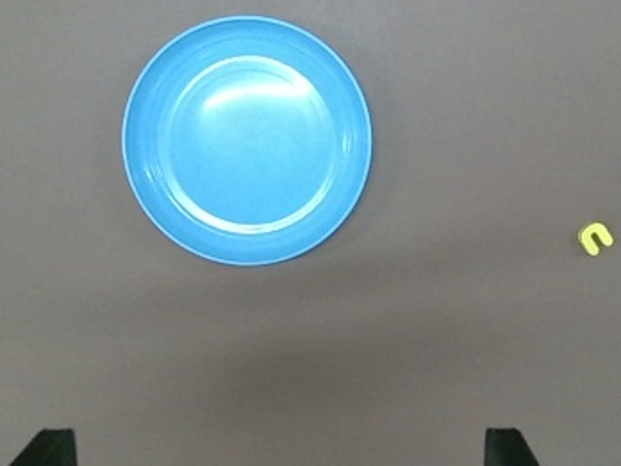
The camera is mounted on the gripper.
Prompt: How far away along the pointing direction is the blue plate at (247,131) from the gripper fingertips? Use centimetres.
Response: about 40.5 centimetres

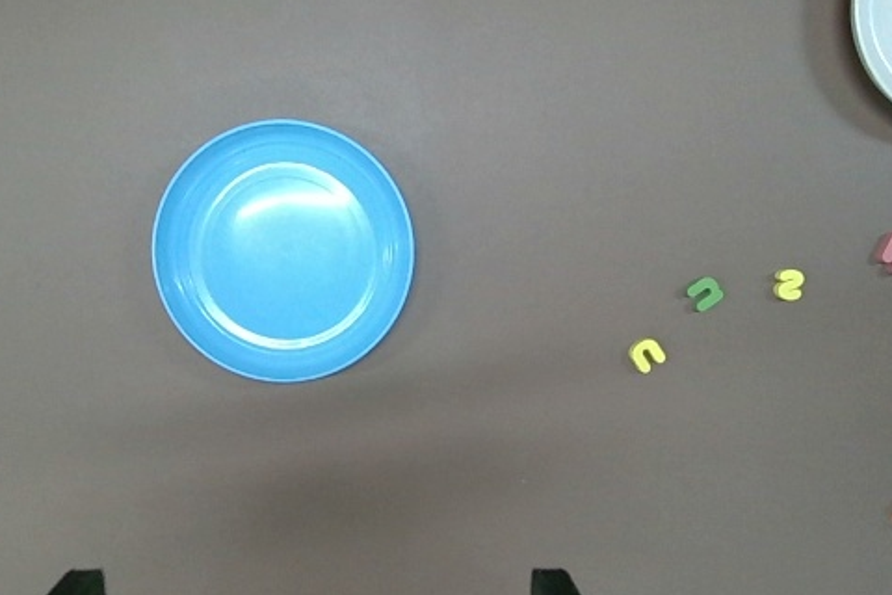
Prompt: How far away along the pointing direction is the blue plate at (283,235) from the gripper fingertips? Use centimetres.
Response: about 40.2 centimetres

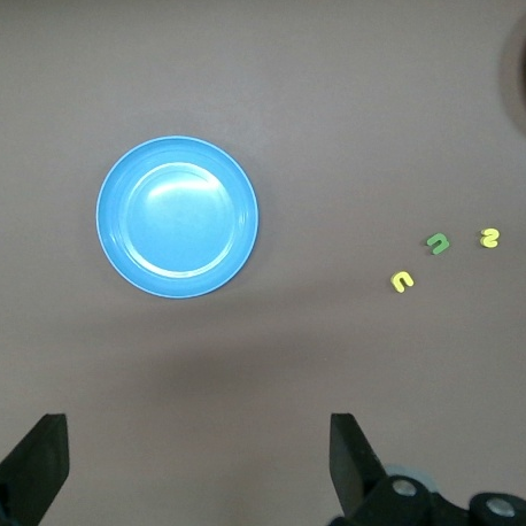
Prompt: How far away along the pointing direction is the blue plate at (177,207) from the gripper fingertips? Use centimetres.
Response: about 40.2 centimetres

